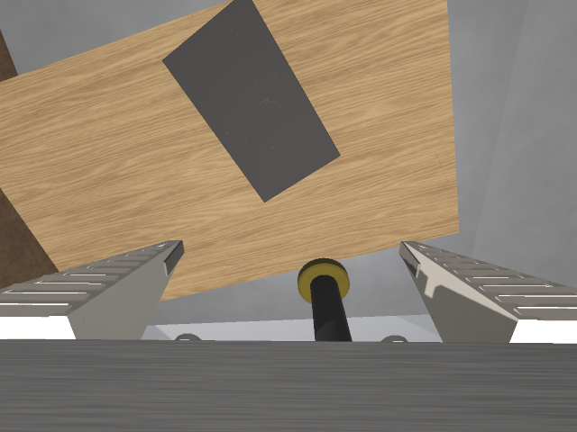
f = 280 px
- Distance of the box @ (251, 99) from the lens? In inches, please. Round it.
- Approximately 14 inches.
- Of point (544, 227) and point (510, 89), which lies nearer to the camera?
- Point (510, 89) sits closer.
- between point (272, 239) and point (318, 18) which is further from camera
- Probably point (272, 239).
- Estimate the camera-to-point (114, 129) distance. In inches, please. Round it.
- Roughly 16 inches from the viewpoint.
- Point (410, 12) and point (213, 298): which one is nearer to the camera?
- Point (410, 12) is nearer the lens.
